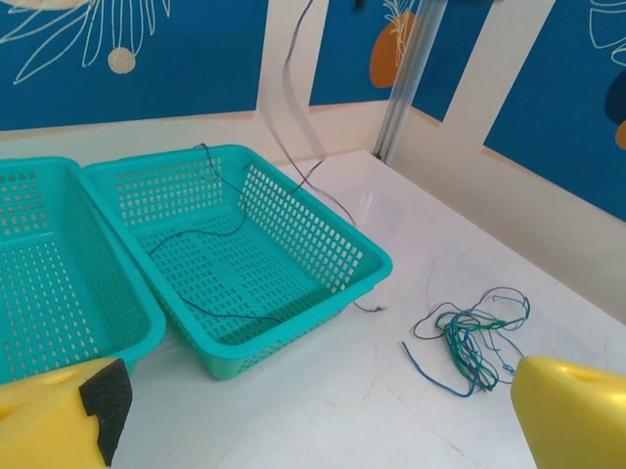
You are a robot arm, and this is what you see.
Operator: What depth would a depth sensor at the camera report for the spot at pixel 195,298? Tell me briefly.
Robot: Close to 48.7 centimeters.
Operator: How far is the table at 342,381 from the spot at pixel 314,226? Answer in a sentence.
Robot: It comes to 21.1 centimeters.
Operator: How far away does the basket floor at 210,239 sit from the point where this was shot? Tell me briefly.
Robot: 58.2 centimeters or so.
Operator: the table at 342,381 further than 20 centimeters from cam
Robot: yep
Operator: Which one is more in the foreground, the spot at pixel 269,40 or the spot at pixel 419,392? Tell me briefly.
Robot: The spot at pixel 419,392, I think.
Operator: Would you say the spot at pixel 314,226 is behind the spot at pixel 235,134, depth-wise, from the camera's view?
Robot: nope
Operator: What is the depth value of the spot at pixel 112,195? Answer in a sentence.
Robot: That's 51.9 centimeters.
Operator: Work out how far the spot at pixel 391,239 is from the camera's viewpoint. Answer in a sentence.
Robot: Its depth is about 69.0 centimeters.
